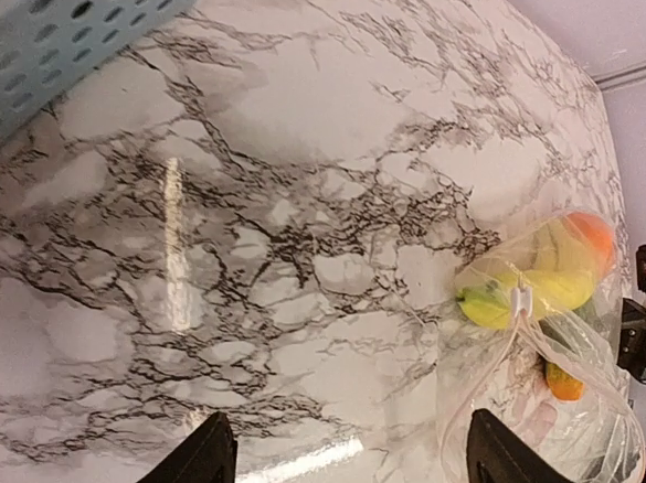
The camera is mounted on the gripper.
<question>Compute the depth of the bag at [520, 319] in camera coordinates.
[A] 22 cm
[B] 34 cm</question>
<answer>[A] 22 cm</answer>
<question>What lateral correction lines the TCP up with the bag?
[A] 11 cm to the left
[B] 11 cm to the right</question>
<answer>[B] 11 cm to the right</answer>
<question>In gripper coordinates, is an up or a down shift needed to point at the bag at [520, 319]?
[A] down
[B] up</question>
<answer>[A] down</answer>
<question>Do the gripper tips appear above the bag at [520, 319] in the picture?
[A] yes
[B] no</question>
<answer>[B] no</answer>
